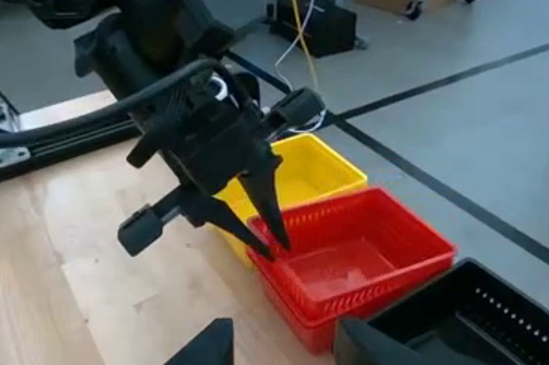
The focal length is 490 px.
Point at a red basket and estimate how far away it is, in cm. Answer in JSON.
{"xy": [366, 253], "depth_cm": 50.4}
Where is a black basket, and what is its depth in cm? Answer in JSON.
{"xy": [467, 319], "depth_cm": 42.9}
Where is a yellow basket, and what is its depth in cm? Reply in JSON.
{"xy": [316, 174], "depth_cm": 54.9}
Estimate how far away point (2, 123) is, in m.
0.73
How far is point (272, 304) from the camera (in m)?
0.46
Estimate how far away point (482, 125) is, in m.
2.22
